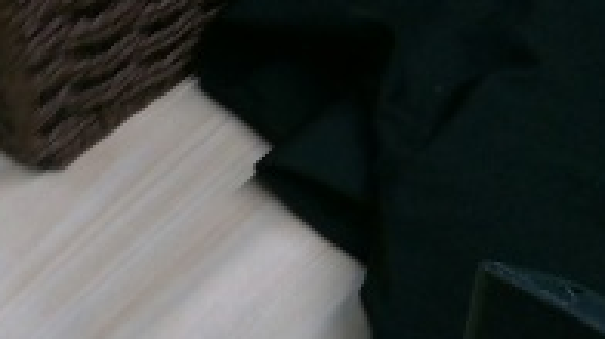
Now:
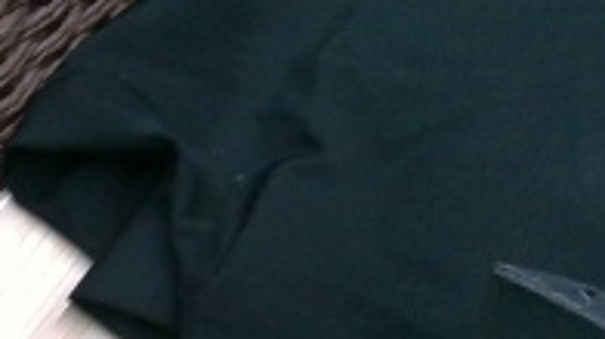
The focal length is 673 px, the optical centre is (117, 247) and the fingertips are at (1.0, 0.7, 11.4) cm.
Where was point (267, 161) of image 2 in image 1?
[469, 75]
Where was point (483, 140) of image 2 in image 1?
out of view
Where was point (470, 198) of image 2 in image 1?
out of view
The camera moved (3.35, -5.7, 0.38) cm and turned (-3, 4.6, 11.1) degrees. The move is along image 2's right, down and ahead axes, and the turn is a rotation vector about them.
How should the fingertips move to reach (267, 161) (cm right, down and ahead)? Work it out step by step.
Match in image 1: (469, 75)
Lens distortion: small
Corrected for the turn = (469, 75) rotated by (3, -4.6, -11.1) degrees = (367, -15)
Disparity in y = -15 - 161 = -176 px
Pixels from centre = -15 - 247 = -262 px
Depth = (focal length × move down - pixels from centre × move ahead) / disparity = (673 × (-5.7) - (-262) × 0.38) / (-176) = (-3836.1 - (-99.56)) / (-176) = -3736.54 / (-176) = 21.2 cm
Right of the camera = (x - centre x) × depth / focal length = (267 - 117) × 21.2 / 673 = 4.7 cm
Down from the camera = (y - centre y) × depth / focal length = (161 - 247) × 21.2 / 673 = -2.7 cm
From the fingertips = (right, down, depth) - fingertips = (4.7, -2.7, 21.2) - (1.0, 0.7, 11.4) = (3.7, -3.4, 9.8) cm
Between the fingers? no
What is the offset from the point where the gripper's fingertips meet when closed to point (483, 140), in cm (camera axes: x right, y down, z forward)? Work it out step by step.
Match in image 1: out of view, so can't triangulate
Depth ≈ 18.1 cm
Right of the camera = (x - centre x) × depth / focal length = (483 - 117) × 18.1 / 673 = 9.8 cm
Down from the camera = (y - centre y) × depth / focal length = (140 - 247) × 18.1 / 673 = -2.9 cm
From the fingertips = (right, down, depth) - fingertips = (9.8, -2.9, 18.1) - (1.0, 0.7, 11.4) = (8.8, -3.6, 6.7) cm
Between the fingers? no
